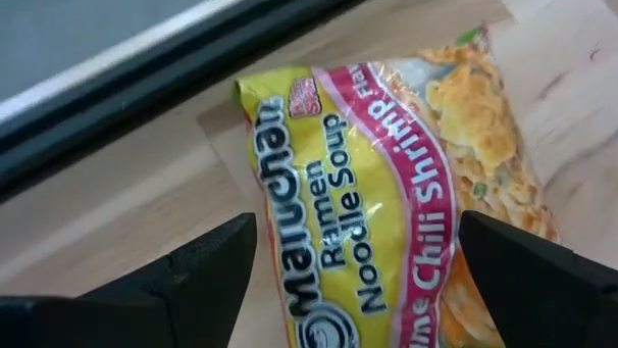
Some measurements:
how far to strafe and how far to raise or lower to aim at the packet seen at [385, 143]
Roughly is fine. Right 9 mm, then up 25 mm
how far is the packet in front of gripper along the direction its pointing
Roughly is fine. 11 mm
